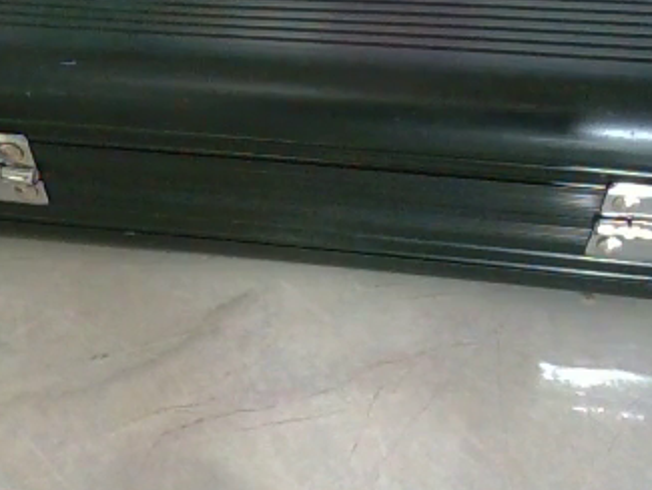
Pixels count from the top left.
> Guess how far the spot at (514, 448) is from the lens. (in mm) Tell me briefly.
Somewhere near 185 millimetres.
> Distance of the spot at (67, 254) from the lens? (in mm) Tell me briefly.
228 millimetres from the camera.
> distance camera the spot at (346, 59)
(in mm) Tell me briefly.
The spot at (346, 59) sits about 183 millimetres away.
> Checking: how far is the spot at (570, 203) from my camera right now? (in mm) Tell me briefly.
It's roughly 188 millimetres from the lens.
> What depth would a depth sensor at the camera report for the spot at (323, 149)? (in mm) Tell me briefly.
The depth is 186 millimetres.
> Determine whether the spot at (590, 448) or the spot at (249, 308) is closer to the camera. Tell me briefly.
The spot at (590, 448) is closer to the camera.
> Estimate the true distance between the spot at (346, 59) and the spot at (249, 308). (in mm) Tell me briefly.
Best guess: 72 millimetres.
